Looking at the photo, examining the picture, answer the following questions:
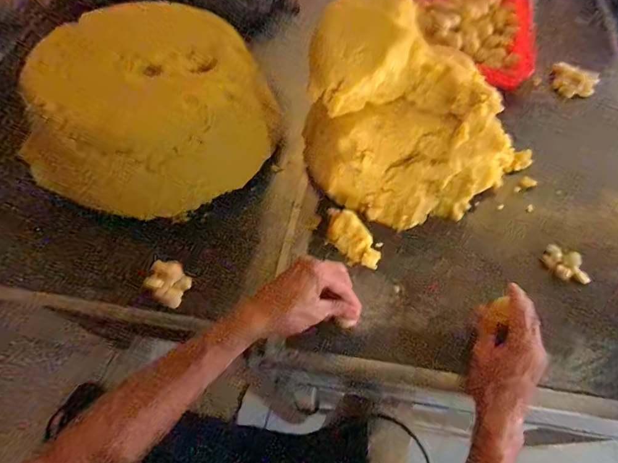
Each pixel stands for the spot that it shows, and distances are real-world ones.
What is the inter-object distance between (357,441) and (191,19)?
0.678m

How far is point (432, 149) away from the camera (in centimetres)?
51.8

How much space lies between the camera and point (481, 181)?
1.876ft

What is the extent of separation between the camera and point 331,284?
17.63 inches

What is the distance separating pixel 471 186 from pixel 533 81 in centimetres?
34.8

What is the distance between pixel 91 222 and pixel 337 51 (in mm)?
378

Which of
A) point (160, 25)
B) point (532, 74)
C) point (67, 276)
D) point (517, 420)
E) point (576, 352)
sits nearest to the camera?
point (517, 420)

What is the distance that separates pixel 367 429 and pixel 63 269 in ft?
1.548

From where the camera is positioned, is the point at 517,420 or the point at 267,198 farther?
the point at 267,198

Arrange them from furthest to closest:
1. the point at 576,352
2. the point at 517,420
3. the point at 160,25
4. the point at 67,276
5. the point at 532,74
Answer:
1. the point at 532,74
2. the point at 160,25
3. the point at 67,276
4. the point at 576,352
5. the point at 517,420

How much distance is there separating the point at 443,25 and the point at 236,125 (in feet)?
1.544

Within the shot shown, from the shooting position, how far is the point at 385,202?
1.860ft

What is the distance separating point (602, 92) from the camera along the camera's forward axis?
2.306 ft

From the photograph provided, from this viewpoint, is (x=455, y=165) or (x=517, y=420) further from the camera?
(x=455, y=165)

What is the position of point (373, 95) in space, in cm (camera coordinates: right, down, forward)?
(8.6, -17.6, 50.0)

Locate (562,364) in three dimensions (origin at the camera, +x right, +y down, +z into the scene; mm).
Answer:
(332, 173, 465)

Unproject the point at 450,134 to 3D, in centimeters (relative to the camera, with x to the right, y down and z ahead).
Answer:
(19.4, -13.1, 50.6)

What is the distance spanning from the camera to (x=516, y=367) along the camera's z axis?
0.394 m

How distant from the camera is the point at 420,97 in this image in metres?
0.517

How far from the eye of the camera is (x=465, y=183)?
1.857 ft

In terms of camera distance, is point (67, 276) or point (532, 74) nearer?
point (67, 276)

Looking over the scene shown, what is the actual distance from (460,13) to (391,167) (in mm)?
490

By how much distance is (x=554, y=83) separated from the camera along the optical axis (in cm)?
73.2
